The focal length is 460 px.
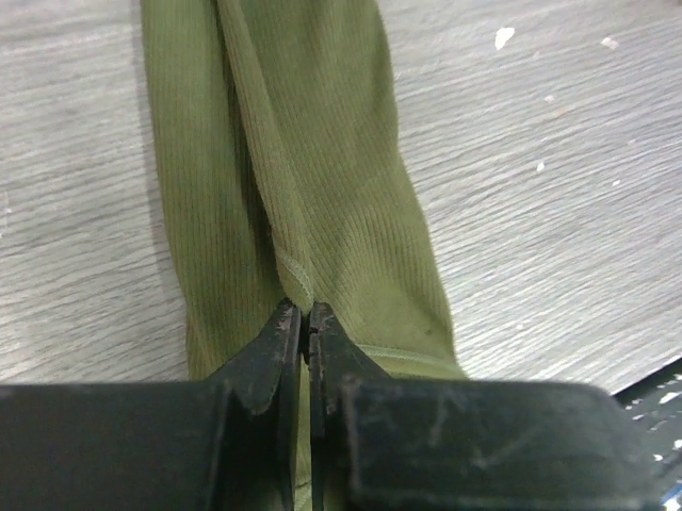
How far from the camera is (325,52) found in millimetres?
184

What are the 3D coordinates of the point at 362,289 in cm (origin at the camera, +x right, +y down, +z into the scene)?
(0.9, 1.4, 19.2)

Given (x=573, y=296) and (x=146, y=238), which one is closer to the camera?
(x=146, y=238)

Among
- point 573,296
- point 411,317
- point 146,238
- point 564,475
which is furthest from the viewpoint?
point 573,296

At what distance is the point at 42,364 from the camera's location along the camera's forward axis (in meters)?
0.153

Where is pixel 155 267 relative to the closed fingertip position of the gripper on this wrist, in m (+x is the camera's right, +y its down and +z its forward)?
(-0.056, -0.014, 0.017)

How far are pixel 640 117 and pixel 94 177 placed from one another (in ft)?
0.872

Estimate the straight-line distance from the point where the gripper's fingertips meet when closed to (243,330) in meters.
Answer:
0.040

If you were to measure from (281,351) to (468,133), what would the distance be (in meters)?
0.155

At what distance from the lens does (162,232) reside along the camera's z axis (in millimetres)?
166

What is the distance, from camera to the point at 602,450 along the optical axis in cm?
3.3

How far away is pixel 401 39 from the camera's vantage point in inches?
7.84

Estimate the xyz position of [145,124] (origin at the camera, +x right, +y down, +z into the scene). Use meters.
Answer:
(-0.071, -0.048, 0.163)

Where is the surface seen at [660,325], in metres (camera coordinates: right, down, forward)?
(0.174, 0.038, 0.262)

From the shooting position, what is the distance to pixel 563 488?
0.031 metres

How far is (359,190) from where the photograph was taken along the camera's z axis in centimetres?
19.1

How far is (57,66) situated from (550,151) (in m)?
0.215

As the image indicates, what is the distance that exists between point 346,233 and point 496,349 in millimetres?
95

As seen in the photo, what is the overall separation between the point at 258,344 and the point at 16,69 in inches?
5.16

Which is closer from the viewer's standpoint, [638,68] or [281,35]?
[281,35]

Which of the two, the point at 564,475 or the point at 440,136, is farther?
the point at 440,136

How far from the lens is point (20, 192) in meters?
0.149

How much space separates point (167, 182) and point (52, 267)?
5.0 cm

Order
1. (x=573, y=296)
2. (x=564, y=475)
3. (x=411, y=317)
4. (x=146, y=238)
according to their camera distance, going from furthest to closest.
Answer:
(x=573, y=296), (x=411, y=317), (x=146, y=238), (x=564, y=475)

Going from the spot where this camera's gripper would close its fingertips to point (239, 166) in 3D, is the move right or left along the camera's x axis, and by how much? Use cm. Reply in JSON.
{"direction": "left", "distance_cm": 2.7}

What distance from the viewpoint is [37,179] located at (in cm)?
15.1

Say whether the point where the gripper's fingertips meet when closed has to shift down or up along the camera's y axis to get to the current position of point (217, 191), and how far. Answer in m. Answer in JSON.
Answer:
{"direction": "up", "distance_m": 0.043}
